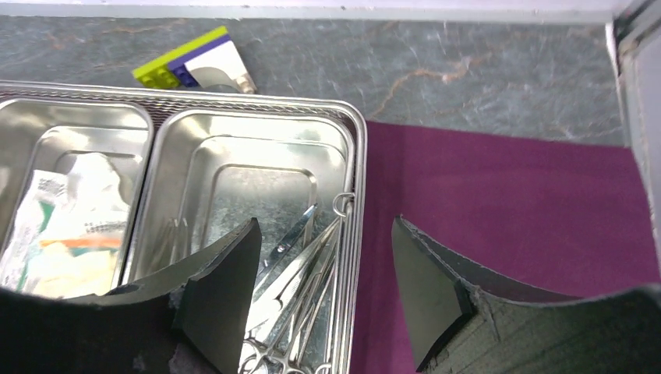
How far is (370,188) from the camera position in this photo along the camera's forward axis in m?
0.294

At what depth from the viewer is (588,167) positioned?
28.0 cm

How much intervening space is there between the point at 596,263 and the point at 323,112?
24.3 cm

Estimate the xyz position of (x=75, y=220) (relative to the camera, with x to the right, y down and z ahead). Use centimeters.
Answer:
(-21.7, 2.7, 28.6)

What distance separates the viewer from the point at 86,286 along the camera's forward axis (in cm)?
27.1

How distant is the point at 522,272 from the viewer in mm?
265

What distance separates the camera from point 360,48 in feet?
1.079

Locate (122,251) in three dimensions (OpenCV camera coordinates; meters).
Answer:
(-0.153, 0.047, 0.248)

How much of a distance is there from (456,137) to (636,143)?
0.149 metres

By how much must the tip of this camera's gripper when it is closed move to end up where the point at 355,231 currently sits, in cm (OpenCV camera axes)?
(1.9, 1.2, 7.0)

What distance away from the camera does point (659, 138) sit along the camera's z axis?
289 millimetres

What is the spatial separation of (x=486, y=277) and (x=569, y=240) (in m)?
0.240

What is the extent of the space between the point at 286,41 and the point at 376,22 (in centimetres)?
9.2

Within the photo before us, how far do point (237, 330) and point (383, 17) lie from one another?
323 mm

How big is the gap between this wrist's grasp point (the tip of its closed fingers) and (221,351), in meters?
0.068

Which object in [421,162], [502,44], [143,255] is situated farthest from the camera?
[502,44]

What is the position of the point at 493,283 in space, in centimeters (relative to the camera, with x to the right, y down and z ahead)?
(3.8, 2.2, 7.8)

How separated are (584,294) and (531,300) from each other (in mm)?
258

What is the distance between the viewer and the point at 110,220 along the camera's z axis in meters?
0.288

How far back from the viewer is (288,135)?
0.292m

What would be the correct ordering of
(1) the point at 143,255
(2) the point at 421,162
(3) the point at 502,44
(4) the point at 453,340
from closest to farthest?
(4) the point at 453,340 < (1) the point at 143,255 < (2) the point at 421,162 < (3) the point at 502,44

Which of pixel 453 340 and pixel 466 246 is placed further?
pixel 466 246

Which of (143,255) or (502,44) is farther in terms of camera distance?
(502,44)

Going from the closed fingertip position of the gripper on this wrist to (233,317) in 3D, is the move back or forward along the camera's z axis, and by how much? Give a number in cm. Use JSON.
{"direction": "back", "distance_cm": 4.3}

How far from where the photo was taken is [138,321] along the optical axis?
0.179 feet

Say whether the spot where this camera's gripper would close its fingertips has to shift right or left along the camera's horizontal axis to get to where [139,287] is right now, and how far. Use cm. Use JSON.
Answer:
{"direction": "left", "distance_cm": 4.2}
